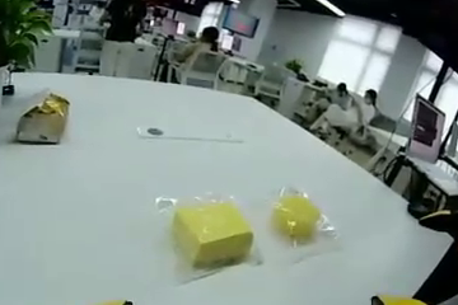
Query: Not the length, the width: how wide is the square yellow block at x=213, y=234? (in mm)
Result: Something like 101 millimetres.
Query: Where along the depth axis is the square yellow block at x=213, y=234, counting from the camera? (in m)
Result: I'd say 0.32 metres.
